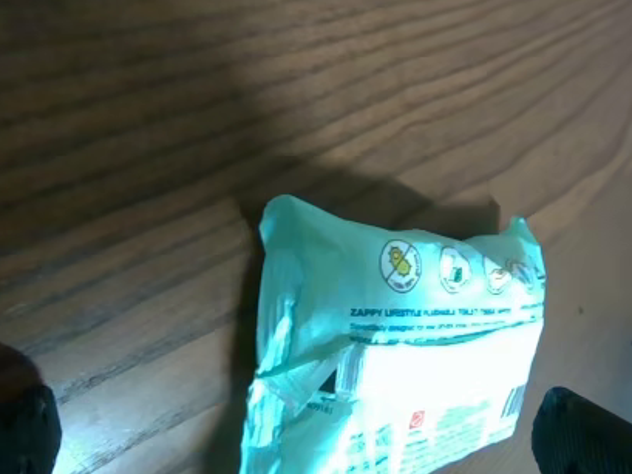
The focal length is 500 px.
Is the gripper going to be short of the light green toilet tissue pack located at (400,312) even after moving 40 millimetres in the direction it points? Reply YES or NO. NO.
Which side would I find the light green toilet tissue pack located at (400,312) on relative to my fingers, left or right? right
